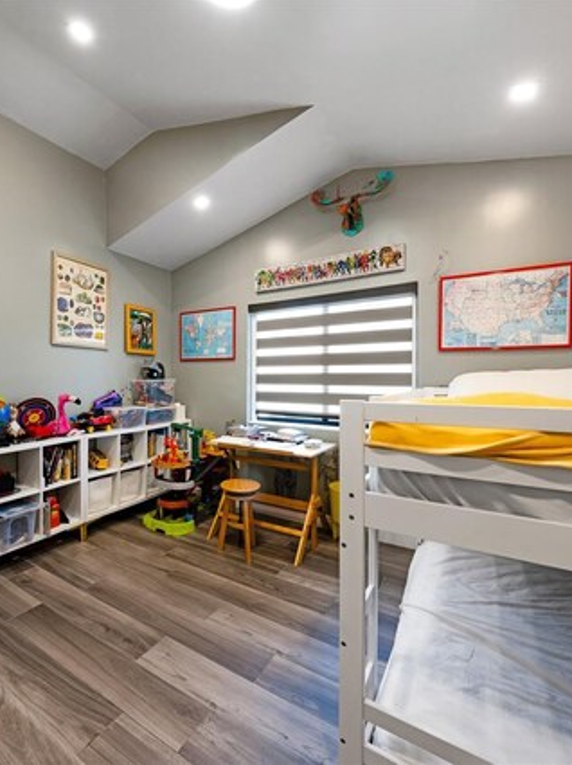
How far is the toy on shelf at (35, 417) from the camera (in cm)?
244.3
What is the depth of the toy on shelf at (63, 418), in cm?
261.5
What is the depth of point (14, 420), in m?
2.320
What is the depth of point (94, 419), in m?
2.801
